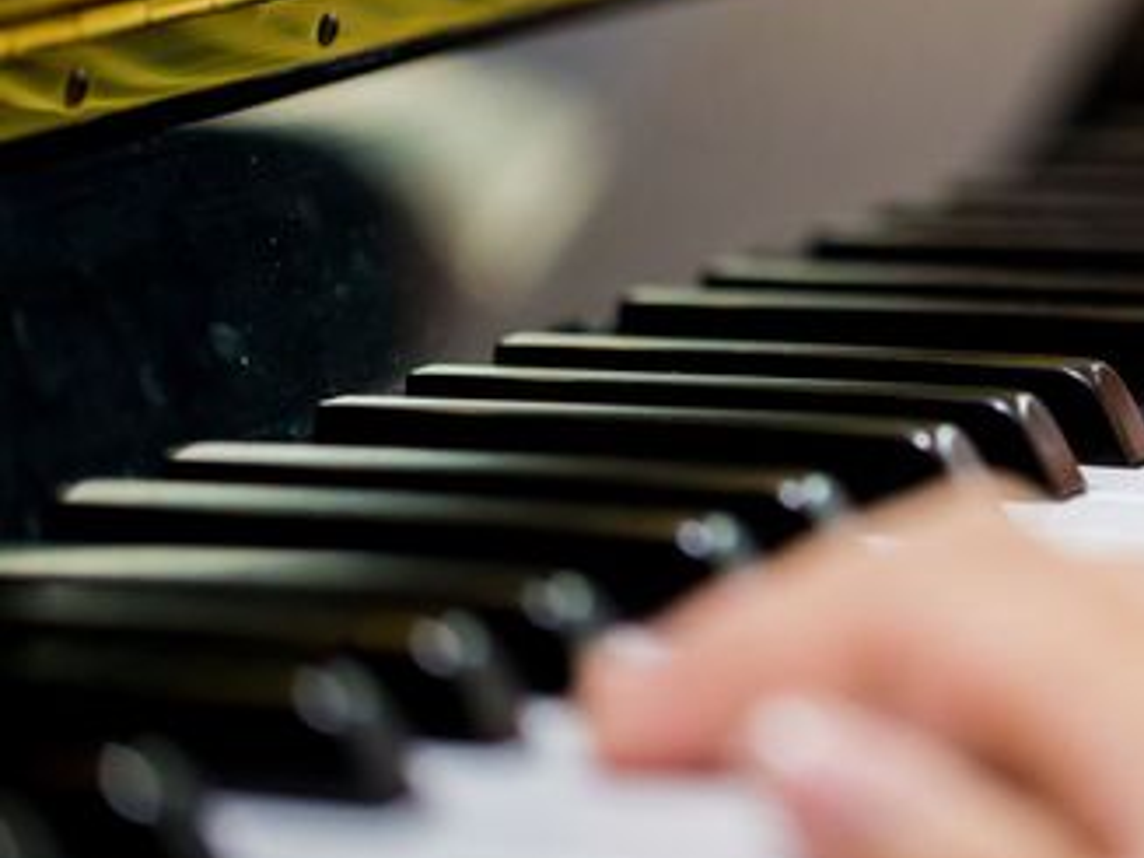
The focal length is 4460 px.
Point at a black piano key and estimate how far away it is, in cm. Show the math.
Location: (418, 523)
Edge pixels: (61, 502), (746, 551)
Apparent size = sqrt((746 - 61)**2 + (551 - 502)**2) = 687 px
Physical size ~ 8.8 cm
Distance = focal length * physical size / apparent size = 4460 * 8.8 / 687 = 57.1 cm
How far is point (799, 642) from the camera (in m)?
0.488
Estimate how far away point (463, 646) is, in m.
0.524
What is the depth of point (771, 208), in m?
0.831
